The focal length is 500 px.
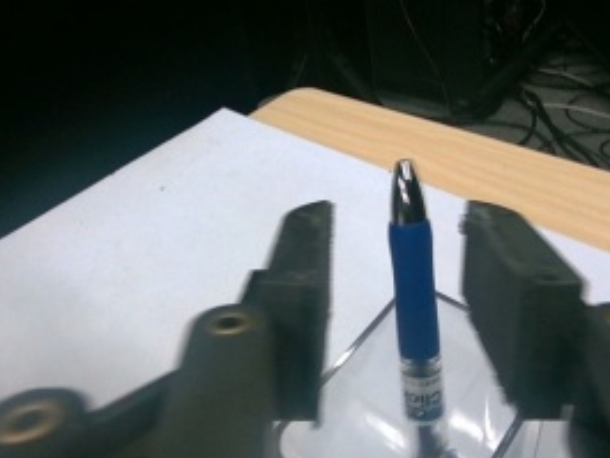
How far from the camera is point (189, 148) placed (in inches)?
17.25

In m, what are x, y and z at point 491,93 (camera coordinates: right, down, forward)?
(0.581, -0.423, 1.494)

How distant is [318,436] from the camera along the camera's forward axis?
8.86 inches

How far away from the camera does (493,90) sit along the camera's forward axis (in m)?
1.507

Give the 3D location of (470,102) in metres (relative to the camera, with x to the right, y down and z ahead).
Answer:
(0.513, -0.391, 1.491)

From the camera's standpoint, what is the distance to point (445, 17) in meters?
1.337

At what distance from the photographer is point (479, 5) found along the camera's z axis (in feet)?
4.255

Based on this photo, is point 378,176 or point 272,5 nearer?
point 378,176

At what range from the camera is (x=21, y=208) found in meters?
0.891

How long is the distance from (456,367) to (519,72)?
158.2 cm

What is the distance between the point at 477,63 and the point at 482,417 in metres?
1.397

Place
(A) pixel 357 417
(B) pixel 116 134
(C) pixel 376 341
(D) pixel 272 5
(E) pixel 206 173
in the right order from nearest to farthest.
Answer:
(A) pixel 357 417, (C) pixel 376 341, (E) pixel 206 173, (B) pixel 116 134, (D) pixel 272 5

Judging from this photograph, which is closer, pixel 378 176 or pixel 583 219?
pixel 583 219

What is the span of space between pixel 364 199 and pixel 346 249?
0.048 meters

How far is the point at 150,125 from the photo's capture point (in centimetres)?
108.8

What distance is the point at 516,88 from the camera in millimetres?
1634

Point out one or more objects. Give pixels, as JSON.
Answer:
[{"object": "blue pen", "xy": [415, 284]}]

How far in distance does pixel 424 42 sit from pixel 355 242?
4.150ft
